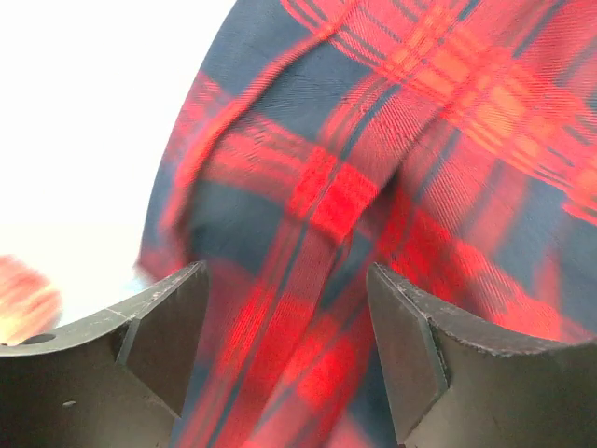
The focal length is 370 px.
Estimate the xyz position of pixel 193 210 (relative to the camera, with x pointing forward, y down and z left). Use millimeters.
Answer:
(156, -8, 46)

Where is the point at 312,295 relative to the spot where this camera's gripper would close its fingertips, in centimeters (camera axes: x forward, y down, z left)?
(1.3, 1.3, -1.1)

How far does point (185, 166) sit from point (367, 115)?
0.082m

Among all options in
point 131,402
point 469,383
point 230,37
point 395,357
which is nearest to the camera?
point 469,383

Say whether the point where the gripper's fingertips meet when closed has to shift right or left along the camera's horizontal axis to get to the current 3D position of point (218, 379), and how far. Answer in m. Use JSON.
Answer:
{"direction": "left", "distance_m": 0.030}

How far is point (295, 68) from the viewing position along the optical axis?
15.9cm

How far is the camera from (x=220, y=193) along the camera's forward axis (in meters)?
0.155

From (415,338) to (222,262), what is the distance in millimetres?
93

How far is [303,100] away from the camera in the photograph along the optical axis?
15.9 cm

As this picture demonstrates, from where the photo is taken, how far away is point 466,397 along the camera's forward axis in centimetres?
6.2

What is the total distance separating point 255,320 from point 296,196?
0.057 m

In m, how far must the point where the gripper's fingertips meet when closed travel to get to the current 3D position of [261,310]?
0.025

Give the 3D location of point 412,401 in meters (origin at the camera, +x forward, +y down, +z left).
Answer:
(0.092, 0.044, -0.028)

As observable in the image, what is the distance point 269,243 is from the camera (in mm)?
159

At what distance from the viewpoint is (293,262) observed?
0.160m

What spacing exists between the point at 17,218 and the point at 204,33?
0.127m

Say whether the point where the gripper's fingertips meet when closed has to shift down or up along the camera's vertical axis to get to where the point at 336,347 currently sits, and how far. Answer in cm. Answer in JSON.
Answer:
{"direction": "down", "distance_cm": 3.7}

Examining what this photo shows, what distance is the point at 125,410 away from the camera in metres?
0.081

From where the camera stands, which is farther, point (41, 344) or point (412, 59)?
point (412, 59)

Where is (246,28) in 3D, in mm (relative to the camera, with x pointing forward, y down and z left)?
(157, -87, 24)

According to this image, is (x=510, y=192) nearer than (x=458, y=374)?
No

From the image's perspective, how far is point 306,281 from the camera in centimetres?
16.2

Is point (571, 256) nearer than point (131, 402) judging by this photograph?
No

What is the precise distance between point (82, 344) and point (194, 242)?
3.58 inches

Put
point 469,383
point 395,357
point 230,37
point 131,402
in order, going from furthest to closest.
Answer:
point 230,37
point 395,357
point 131,402
point 469,383

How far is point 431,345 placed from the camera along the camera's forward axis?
0.079m

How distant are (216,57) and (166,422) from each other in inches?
5.51
